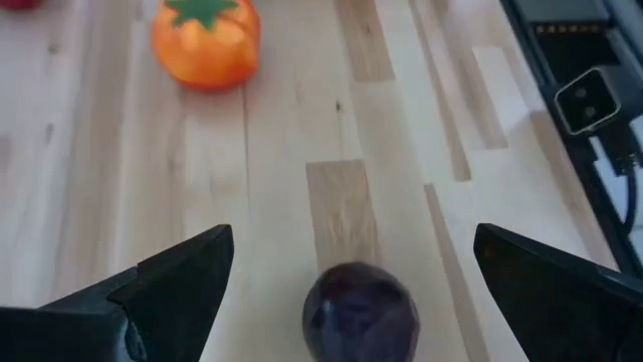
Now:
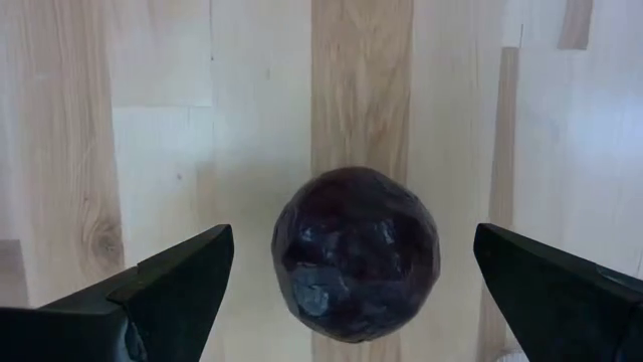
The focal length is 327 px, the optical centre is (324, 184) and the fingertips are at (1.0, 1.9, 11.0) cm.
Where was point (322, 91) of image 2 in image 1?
[319, 220]
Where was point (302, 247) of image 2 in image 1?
[325, 312]
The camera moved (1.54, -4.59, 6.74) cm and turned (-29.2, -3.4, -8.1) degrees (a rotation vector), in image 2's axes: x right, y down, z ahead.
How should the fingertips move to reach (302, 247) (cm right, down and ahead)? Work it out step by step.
In image 1: (325, 312)
Lens distortion: small
With the camera's turn undone = (325, 312) rotated by (29.2, 3.4, 8.1) degrees = (339, 140)
Disparity in y = 140 − 247 = -107 px
Pixels from centre = 140 − 184 = -44 px
Depth = (focal length × move down − pixels from centre × move ahead) ÷ disparity = (327 × (-4.59) − (-44) × 6.74) ÷ (-107) = (-1500.93 − (-296.56)) ÷ (-107) = -1204.37 ÷ (-107) = 11.3 cm
Right of the camera = (x − centre x) × depth ÷ focal length = (302 − 324) × 11.3 ÷ 327 = -0.8 cm
Down from the camera = (y − centre y) × depth ÷ focal length = (247 − 184) × 11.3 ÷ 327 = 2.2 cm
Offset = (right, down, depth) − fingertips = (-0.8, 2.2, 11.3) − (1.0, 1.9, 11.0) = (-1.8, 0.3, 0.3) cm
Between the fingers? yes
